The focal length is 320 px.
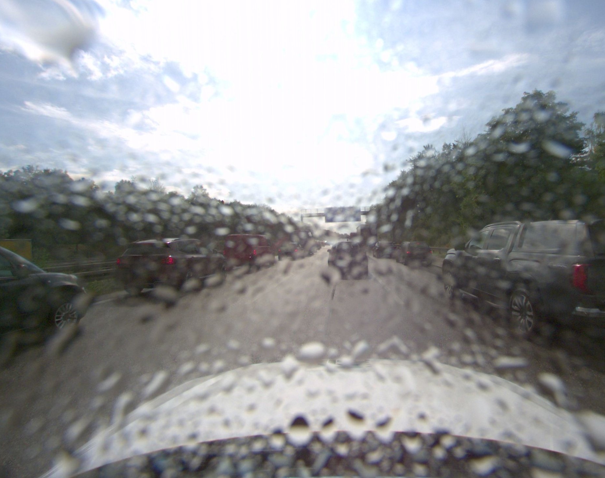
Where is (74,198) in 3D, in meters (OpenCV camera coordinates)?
(-43.78, -7.80, 67.96)

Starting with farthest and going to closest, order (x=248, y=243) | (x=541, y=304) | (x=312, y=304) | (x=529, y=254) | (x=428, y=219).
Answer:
(x=428, y=219) > (x=248, y=243) > (x=312, y=304) > (x=529, y=254) > (x=541, y=304)

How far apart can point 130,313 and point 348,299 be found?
16.0 ft

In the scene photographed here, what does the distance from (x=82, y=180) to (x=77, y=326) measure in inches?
3556

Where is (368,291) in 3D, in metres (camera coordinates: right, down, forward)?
(2.00, 1.51, 9.15)

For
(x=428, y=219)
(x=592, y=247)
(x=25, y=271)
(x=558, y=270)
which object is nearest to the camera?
(x=592, y=247)

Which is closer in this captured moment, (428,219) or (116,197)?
(428,219)

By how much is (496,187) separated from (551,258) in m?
24.8

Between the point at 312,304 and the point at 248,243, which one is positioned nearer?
the point at 312,304

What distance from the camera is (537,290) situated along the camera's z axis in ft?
13.4

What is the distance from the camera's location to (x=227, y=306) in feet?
25.7

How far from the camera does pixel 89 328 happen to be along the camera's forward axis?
6.15 metres

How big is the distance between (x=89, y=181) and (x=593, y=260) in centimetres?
9630

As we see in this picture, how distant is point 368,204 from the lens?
2714 inches

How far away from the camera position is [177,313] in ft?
23.6

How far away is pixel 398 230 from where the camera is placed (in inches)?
2964

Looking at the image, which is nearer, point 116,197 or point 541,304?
point 541,304

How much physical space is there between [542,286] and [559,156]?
949 inches

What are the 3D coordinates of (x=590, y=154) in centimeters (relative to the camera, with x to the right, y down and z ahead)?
(3017, -870, 2971)

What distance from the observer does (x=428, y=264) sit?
17654 mm

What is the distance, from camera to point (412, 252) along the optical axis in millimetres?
17619

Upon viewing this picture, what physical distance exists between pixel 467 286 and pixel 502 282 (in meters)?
1.84

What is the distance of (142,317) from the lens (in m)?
6.86
